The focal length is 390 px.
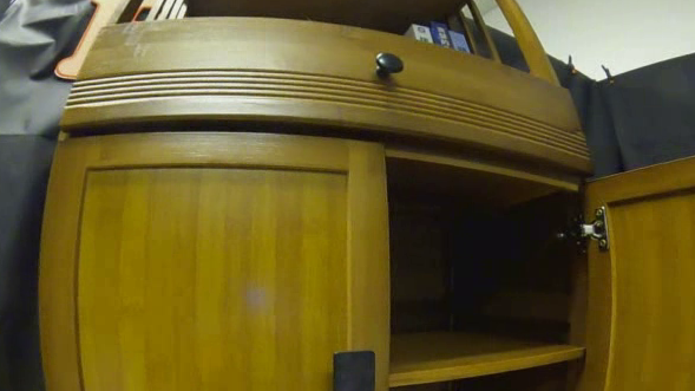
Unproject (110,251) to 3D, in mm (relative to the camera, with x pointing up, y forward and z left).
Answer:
(-35, 231, 170)

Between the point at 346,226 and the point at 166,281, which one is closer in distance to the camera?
the point at 166,281

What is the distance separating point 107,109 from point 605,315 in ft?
1.761

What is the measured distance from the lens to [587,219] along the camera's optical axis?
0.393 m

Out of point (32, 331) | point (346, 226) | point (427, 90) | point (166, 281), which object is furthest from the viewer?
point (32, 331)

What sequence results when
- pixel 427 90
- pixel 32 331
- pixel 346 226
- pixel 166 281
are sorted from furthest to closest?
pixel 32 331 > pixel 427 90 > pixel 346 226 > pixel 166 281

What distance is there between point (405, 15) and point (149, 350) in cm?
83.4

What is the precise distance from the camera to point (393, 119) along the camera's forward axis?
332mm

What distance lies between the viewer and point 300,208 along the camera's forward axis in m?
0.286

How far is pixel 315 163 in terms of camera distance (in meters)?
0.301

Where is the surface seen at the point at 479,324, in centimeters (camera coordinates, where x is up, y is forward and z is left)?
(-23.0, 56.5, -22.5)

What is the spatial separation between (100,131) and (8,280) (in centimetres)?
45.5

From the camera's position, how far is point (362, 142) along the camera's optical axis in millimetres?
323

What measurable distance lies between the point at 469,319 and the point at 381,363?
1.318 ft

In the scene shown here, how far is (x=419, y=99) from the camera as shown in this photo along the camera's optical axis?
13.84 inches

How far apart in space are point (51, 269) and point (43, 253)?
17mm

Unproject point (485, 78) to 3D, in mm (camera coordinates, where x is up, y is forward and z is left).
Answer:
(160, 397, -155)

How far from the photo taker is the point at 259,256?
264 millimetres

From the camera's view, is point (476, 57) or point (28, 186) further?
point (28, 186)

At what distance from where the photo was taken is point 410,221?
2.208ft

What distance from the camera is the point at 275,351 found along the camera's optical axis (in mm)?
244

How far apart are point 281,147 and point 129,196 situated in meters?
0.125
